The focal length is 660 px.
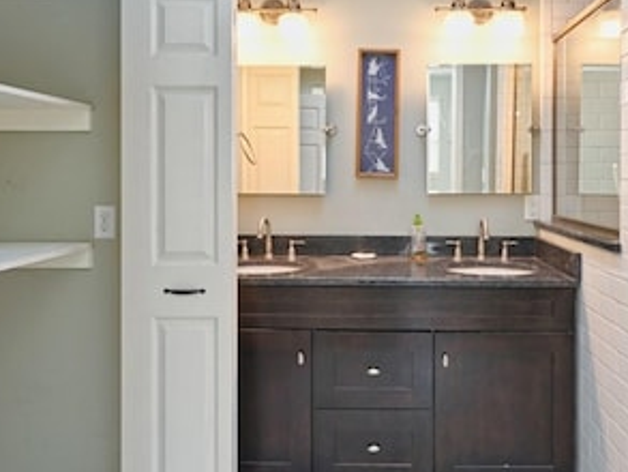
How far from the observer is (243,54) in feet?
10.2

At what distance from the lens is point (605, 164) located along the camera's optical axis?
7.34ft

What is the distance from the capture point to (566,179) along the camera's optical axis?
274 centimetres

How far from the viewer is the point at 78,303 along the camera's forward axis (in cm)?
252

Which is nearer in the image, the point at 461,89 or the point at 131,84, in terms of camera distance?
the point at 131,84

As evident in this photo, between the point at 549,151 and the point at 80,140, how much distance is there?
200 centimetres

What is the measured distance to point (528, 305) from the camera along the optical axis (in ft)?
8.09

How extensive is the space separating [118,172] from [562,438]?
75.5 inches

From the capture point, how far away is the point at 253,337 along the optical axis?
8.53ft

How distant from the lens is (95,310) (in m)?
2.52

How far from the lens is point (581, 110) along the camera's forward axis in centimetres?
254

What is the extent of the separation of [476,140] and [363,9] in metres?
0.83

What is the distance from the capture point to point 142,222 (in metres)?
2.28

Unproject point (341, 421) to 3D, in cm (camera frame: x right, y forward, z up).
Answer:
(12, 258, -70)

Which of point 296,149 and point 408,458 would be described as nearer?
point 408,458

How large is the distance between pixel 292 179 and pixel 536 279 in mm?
1242

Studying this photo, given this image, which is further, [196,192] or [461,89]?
[461,89]

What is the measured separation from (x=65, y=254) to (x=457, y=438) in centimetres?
158

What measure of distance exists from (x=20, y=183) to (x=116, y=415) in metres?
0.91

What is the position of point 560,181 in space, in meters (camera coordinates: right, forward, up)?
(1.11, 2.83, 0.25)

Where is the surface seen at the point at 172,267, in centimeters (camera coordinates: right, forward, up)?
(-47, 229, -10)
